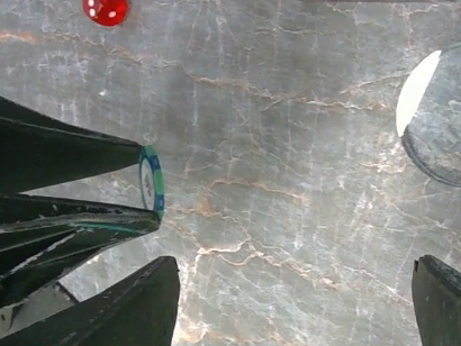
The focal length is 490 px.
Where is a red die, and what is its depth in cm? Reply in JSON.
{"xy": [105, 2], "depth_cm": 27.6}
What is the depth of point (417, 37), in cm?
20.2
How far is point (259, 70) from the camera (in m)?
0.246
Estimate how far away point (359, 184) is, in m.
0.229
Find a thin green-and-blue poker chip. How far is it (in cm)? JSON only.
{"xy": [152, 174], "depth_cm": 23.3}
